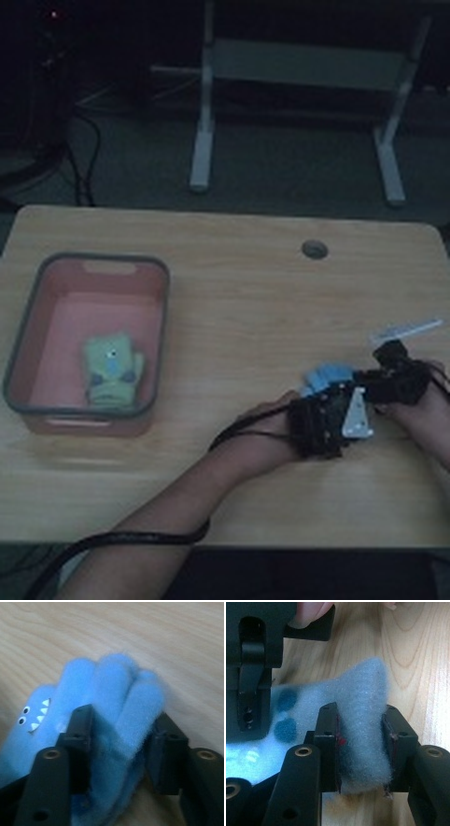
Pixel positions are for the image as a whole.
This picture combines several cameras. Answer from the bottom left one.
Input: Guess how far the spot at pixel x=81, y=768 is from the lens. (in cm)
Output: 7.0 centimetres
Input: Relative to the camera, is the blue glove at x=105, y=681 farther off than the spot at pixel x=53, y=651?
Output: nope
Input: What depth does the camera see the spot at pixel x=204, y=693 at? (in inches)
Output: 4.5 inches
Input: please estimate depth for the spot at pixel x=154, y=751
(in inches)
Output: 3.1 inches
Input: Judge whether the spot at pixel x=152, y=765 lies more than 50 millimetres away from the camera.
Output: yep
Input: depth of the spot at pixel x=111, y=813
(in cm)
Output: 8.3 centimetres
